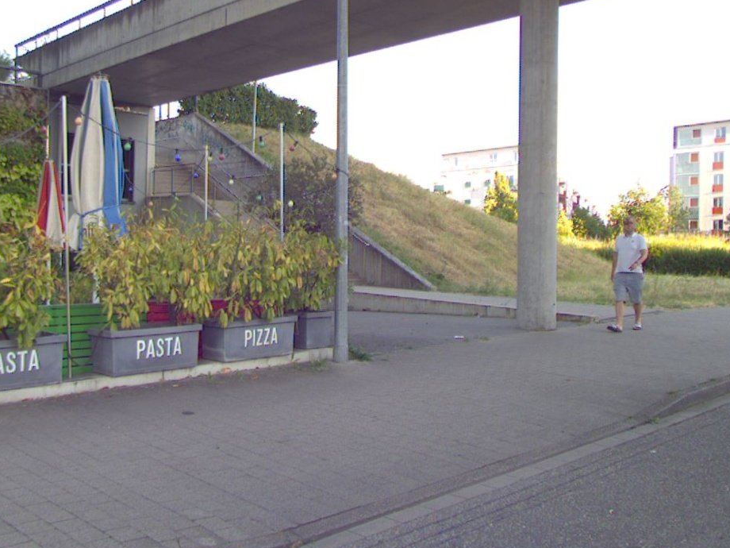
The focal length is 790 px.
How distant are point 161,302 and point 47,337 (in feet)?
5.31

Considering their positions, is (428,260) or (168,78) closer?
(168,78)

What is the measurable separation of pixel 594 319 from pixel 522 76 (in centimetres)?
413

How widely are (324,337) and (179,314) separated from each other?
3.41m

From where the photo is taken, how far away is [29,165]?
20.2m

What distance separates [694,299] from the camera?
18224 millimetres

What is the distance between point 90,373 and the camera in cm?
719

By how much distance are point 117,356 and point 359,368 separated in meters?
2.66

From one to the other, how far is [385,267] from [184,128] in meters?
10.4

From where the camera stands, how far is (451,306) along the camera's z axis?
16005 mm

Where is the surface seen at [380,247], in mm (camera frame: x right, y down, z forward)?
(376, -692, 21342)

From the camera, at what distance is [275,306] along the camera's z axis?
29.8 ft

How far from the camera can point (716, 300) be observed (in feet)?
59.5

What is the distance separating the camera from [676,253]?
37.0 m

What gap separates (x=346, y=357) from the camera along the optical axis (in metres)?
8.96

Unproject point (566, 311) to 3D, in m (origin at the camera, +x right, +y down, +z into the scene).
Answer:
(3.49, 0.62, 14.40)

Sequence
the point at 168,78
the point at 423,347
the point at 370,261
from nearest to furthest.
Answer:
the point at 423,347, the point at 168,78, the point at 370,261

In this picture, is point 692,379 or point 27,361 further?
point 692,379

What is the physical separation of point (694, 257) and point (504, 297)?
852 inches

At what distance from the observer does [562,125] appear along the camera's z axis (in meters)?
12.9

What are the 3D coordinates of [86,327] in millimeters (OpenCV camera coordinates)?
(-2698, 501, 7396)

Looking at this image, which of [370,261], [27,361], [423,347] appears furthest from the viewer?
[370,261]

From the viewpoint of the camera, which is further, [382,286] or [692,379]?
[382,286]
